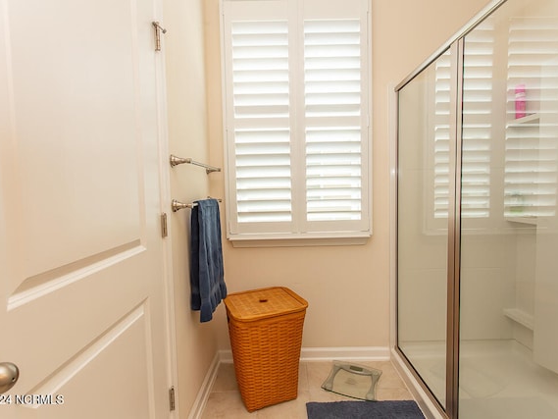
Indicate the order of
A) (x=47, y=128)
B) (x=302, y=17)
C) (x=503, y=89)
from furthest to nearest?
(x=302, y=17) > (x=503, y=89) > (x=47, y=128)

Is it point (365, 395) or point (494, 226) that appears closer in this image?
point (494, 226)

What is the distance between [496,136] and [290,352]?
1.38 m

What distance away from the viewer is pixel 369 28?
1906mm

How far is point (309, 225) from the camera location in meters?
1.99

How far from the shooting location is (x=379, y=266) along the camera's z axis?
2.05m

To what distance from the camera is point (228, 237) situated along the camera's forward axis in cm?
201

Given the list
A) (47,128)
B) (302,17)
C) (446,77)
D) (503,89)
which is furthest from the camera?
(302,17)

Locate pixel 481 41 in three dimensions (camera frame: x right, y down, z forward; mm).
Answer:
(809, -671, 1221)

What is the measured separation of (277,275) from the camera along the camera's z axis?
206 centimetres

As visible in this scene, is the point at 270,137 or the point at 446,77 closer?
the point at 446,77

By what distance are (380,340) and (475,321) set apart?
2.91 feet

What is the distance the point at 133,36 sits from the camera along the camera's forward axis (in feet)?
3.23

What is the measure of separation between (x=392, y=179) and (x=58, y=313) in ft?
6.08

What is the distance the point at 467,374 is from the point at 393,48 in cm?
186

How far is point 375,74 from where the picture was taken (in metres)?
1.97

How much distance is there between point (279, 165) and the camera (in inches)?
77.5

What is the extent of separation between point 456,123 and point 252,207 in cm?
121

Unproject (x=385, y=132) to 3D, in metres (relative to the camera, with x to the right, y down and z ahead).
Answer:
(0.70, -0.50, 2.00)

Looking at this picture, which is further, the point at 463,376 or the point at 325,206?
the point at 325,206

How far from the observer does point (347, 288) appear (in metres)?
2.06

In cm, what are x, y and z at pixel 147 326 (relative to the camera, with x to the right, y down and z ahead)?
(-44, 39, 106)

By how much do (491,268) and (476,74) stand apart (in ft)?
2.60
